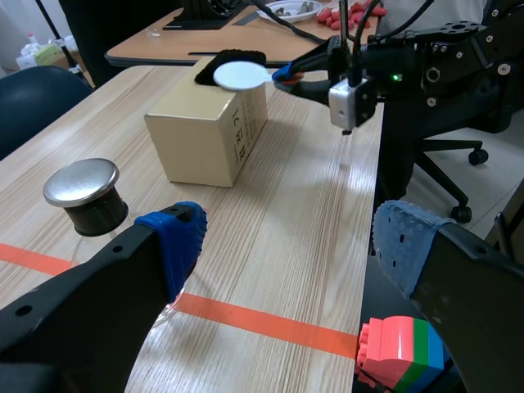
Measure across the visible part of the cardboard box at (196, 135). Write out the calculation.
Actual size ≈ 14.0 cm
Edges: (173, 181), (220, 88)
Size in pixels = √((220 - 173)² + (181 - 88)²) = 104 px
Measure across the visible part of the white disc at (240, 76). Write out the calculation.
Actual size ≈ 7.2 cm
Edges: (214, 76), (270, 76)
Size in pixels = 270 - 214 = 56 px
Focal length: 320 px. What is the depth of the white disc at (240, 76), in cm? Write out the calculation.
Distance from the camera = focal length × actual size / size in pixels = 320 × 7.2 / 56 = 41.1 cm
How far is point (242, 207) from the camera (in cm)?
40.2
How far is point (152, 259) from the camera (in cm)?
9.7
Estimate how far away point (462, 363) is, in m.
0.088
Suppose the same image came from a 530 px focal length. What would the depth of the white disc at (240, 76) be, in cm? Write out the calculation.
Distance from the camera = focal length × actual size / size in pixels = 530 × 7.2 / 56 = 68.1 cm
